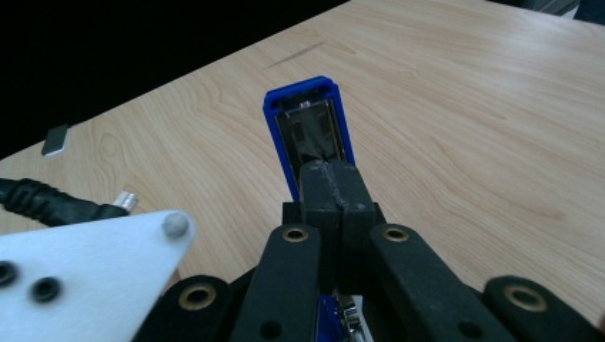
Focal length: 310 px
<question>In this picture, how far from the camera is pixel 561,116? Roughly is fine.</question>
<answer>roughly 24cm</answer>
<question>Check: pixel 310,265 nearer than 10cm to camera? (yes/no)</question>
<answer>yes</answer>
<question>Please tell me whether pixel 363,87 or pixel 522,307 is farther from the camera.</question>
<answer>pixel 363,87</answer>
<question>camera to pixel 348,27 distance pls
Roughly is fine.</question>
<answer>roughly 41cm</answer>
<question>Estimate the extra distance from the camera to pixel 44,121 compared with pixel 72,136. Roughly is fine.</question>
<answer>roughly 9cm</answer>
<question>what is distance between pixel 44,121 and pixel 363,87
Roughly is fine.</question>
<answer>roughly 44cm</answer>
